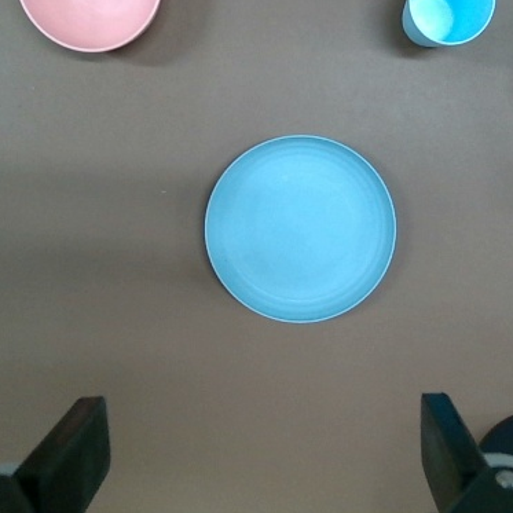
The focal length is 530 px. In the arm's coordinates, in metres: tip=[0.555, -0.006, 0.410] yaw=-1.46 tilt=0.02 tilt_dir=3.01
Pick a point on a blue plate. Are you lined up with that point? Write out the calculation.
Blue plate: at (300, 209)
Spot straight below the gripper: (290, 211)
Error right in the picture ≈ 0.011 m
Error up in the picture ≈ 0.002 m
Picture right, in the arm's axes = (cos(yaw), sin(yaw)) = (cos(-1.46), sin(-1.46)) = (0.111, -0.994)
Picture up, in the arm's axes = (-sin(yaw), cos(yaw)) = (0.994, 0.111)
Move = error right · picture right + error up · picture up = 0.011 · (0.111, -0.994) + 0.002 · (0.994, 0.111) = (0.003, -0.011) m
New position = tip + move = (0.555, -0.006) + (0.003, -0.011) = (0.558, -0.017) m
Length of the move = √(0.003² + (-0.011)²) = 0.011 m
Lined up (within 0.02 m)? 0.011 < 0.02, so yes
